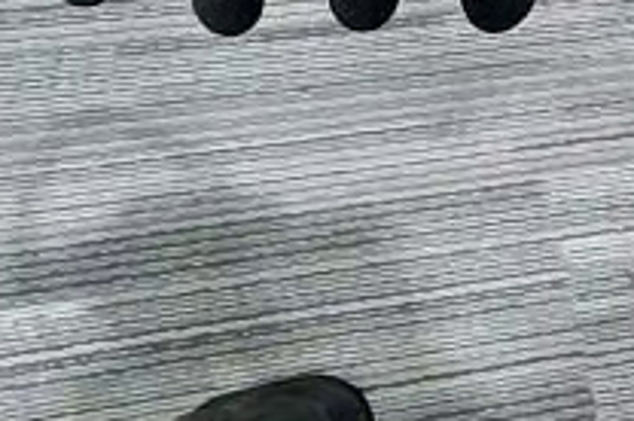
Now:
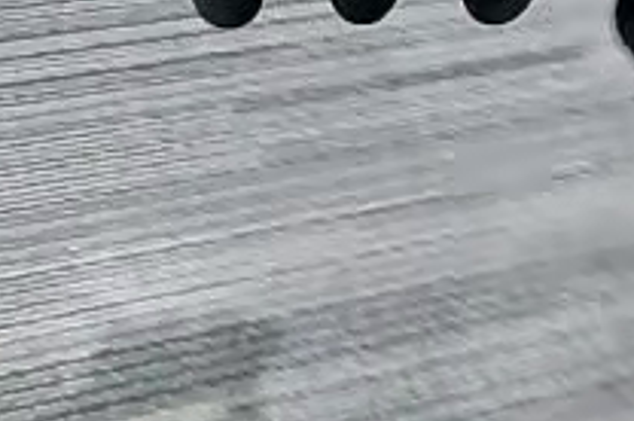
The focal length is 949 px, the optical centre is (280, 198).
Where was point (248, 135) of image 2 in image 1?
[126, 77]
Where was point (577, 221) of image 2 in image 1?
[406, 172]
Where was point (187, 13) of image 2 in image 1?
out of view
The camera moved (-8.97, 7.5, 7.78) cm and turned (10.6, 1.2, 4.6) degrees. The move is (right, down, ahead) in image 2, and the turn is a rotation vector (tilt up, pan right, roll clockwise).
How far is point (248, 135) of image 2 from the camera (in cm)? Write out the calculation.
Match in image 1: (126, 77)
Lens distortion: small
Corrected for the turn = (126, 77) rotated by (-10.6, -1.2, -4.6) degrees = (104, 266)
Shift in x = 104 - 248 = -144 px
Pixels from centre = 104 - 280 = -176 px
Depth = (focal length * move right - pixels from centre * move ahead) / shift = (949 * (-8.97) - (-176) * 7.78) / (-144) = (-8512.53 - (-1369.28)) / (-144) = -7143.25 / (-144) = 49.6 cm
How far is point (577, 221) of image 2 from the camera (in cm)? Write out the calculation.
Match in image 1: (406, 172)
Lens distortion: small
Corrected for the turn = (406, 172) rotated by (-10.6, -1.2, -4.6) degrees = (392, 339)
Shift in x = 392 - 577 = -185 px
Pixels from centre = 392 - 280 = 112 px
Depth = (focal length * move right - pixels from centre * move ahead) / shift = (949 * (-8.97) - 112 * 7.78) / (-185) = (-8512.53 - 871.36) / (-185) = -9383.89 / (-185) = 50.7 cm
